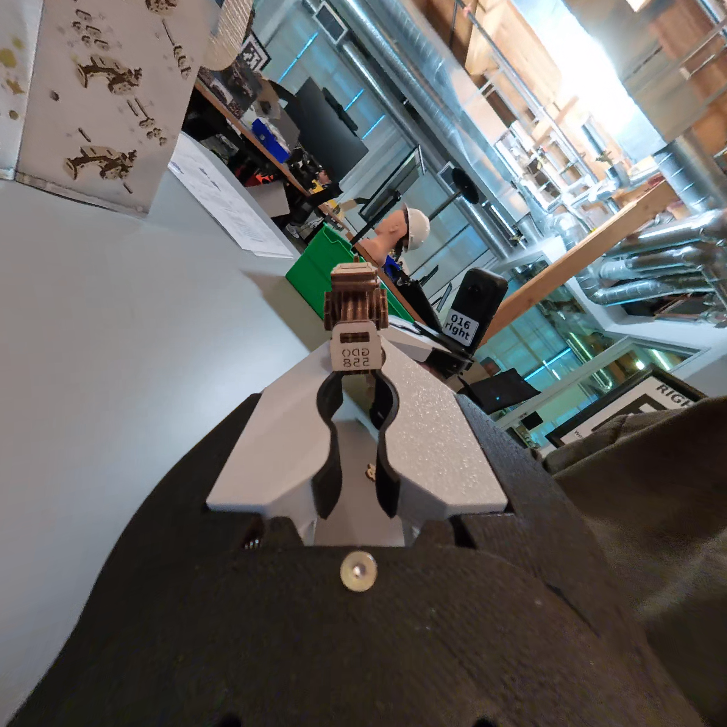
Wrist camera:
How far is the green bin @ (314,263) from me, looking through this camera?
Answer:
~18.6 in.
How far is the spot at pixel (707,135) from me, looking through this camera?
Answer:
~89.4 in.
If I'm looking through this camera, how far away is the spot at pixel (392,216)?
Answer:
~68.9 in.
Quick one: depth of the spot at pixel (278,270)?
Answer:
~19.0 in.
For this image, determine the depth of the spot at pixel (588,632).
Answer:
~1.7 in.
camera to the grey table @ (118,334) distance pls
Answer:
~6.7 in.
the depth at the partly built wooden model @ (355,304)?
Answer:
~4.3 in.
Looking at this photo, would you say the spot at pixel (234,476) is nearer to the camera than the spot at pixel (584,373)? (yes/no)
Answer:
Yes.
